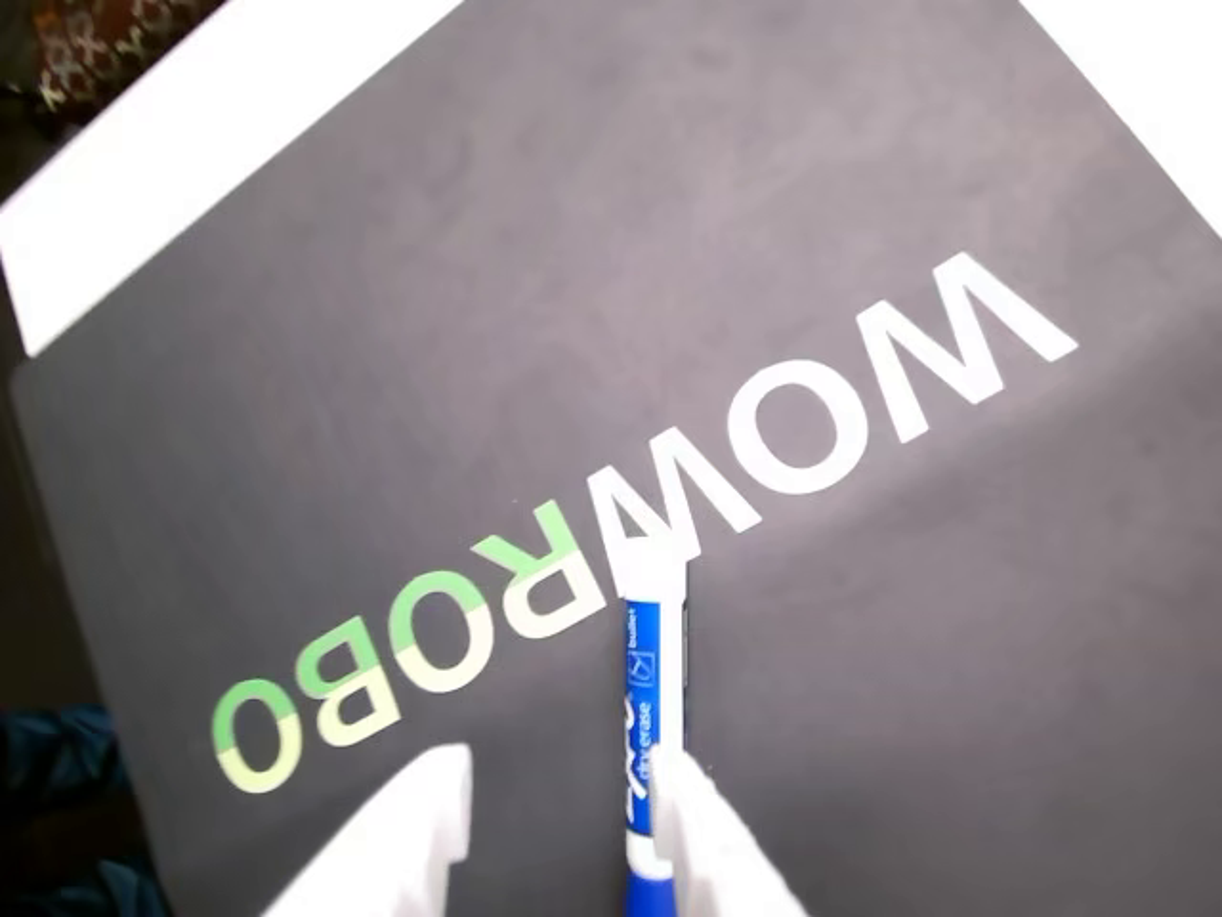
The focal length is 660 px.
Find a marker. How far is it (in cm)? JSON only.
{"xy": [655, 577], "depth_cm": 19.0}
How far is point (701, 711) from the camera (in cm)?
20.1
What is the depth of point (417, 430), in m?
0.238
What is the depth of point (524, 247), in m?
0.233
